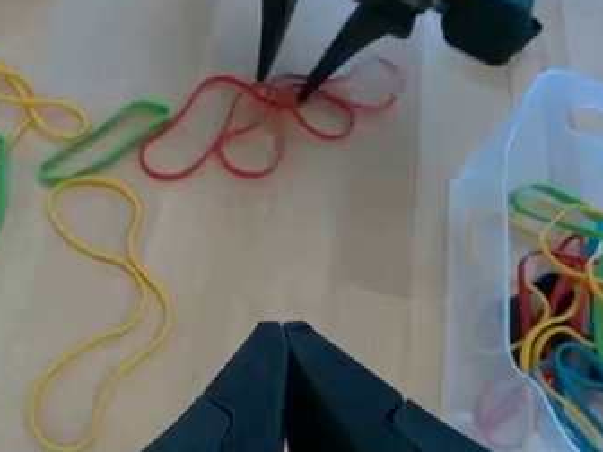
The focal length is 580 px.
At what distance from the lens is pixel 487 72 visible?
0.431m

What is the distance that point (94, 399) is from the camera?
0.236m

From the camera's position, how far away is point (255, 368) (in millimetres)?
84

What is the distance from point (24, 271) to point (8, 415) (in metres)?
0.064

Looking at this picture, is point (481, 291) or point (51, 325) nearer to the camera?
point (51, 325)

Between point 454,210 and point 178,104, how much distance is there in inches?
6.80

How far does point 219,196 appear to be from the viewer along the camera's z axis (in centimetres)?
30.6

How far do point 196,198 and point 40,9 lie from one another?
14.6 cm

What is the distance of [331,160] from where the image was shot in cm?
34.5

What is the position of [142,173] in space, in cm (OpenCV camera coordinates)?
(-8.3, -2.8, 29.6)

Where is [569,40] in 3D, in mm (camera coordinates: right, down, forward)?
(201, -141, 484)

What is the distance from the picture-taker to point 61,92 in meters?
0.300

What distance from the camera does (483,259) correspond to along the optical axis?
35.0cm

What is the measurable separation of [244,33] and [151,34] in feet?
0.197

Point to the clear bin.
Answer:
(494, 228)

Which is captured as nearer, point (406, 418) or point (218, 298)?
point (406, 418)

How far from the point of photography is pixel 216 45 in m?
0.354

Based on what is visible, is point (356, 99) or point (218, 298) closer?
point (218, 298)
